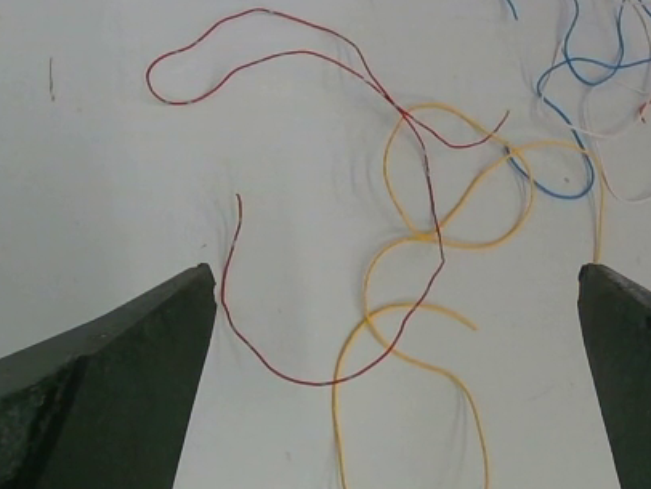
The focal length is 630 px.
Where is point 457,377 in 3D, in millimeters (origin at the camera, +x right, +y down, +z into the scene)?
(82, 82, 387)

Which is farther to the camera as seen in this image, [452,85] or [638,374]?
[452,85]

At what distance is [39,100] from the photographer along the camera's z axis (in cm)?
35.2

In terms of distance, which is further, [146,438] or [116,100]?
[116,100]

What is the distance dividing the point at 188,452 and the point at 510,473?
192 mm

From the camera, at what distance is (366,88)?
0.406 metres

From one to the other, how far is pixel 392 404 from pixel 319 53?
224 mm

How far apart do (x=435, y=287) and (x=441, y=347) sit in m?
0.037

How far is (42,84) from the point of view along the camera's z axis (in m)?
0.354

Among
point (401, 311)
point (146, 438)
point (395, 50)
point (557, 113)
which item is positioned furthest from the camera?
point (557, 113)

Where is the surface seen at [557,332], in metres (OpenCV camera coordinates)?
(0.156, 0.060, 0.411)

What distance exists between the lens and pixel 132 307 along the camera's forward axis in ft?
0.399

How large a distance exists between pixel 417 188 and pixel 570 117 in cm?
14.3

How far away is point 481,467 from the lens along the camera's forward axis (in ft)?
1.248

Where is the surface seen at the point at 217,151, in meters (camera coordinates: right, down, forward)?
(-0.062, -0.055, 0.373)

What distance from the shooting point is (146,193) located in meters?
0.358

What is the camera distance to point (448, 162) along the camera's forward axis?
0.412m

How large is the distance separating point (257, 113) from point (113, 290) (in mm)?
130

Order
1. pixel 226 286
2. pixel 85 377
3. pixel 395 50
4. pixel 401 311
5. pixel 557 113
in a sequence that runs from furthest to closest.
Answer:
1. pixel 557 113
2. pixel 395 50
3. pixel 401 311
4. pixel 226 286
5. pixel 85 377

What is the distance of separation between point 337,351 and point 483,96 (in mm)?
205

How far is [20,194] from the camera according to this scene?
34.1 centimetres

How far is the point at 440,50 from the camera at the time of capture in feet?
1.401

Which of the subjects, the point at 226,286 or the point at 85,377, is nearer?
the point at 85,377
